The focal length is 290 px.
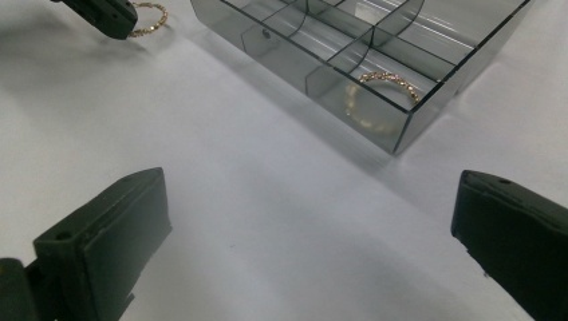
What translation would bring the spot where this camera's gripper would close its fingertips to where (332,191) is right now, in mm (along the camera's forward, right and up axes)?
(39, 17, -10)

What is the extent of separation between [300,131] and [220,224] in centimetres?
6.9

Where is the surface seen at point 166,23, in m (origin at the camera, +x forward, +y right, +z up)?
(0.243, -0.098, 0.115)

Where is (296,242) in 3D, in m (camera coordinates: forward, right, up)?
(0.140, 0.006, -0.040)

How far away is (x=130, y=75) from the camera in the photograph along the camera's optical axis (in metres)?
0.214

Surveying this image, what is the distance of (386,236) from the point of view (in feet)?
0.449

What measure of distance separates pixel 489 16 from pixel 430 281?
0.194m

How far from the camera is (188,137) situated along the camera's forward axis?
0.587 feet

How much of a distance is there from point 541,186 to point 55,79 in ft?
1.050

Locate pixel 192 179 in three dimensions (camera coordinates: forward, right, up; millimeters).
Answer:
(163, -51, -11)

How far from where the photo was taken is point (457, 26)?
0.204 meters

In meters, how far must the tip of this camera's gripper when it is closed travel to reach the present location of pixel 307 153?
0.053

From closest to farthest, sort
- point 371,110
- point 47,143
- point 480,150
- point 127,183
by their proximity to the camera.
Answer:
point 127,183 → point 371,110 → point 480,150 → point 47,143

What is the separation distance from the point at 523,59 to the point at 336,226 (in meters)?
0.166

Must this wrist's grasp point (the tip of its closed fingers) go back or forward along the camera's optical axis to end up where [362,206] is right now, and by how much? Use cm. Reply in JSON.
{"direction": "forward", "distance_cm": 3.3}

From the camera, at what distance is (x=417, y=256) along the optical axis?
5.16 inches

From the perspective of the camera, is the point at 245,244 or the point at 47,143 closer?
the point at 245,244

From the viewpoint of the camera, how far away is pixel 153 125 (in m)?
0.187

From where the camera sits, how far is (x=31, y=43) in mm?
249

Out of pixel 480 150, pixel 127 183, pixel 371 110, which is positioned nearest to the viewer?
pixel 127 183

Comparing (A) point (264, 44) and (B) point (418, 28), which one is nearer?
(A) point (264, 44)

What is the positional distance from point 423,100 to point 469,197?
5.9 cm

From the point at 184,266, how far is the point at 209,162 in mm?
58

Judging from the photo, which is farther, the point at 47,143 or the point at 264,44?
the point at 47,143

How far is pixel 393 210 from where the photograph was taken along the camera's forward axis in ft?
0.469

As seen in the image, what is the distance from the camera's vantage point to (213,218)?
0.150 meters

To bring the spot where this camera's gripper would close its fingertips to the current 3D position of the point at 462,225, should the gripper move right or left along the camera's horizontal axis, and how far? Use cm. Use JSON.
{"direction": "right", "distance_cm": 3.7}
